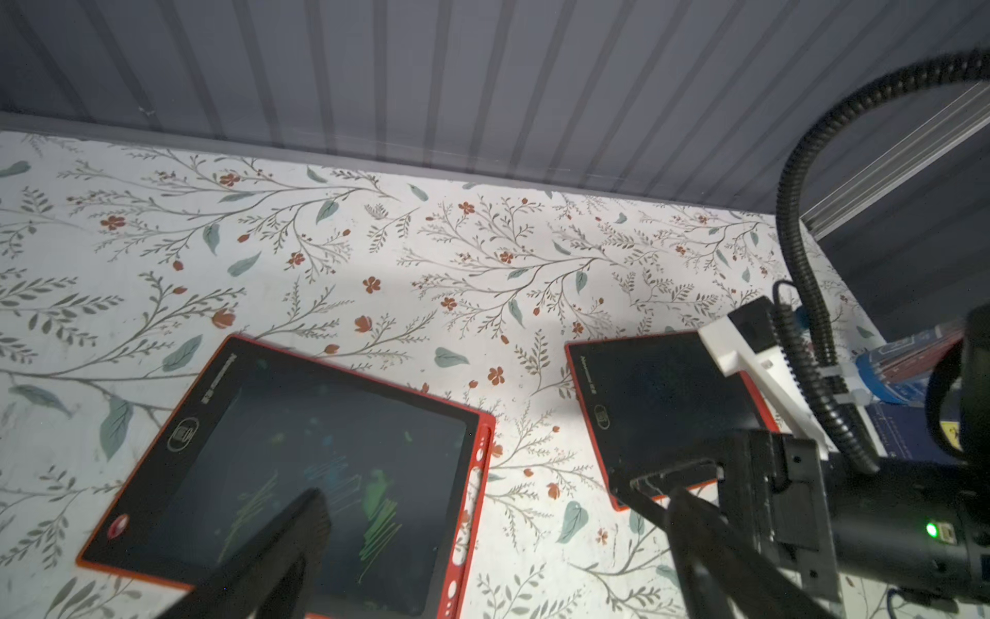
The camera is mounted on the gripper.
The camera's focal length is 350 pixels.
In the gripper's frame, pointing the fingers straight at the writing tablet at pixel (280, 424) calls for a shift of 16 centimetres to the left and 9 centimetres down.
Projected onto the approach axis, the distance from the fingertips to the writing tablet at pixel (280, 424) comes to 13 centimetres.
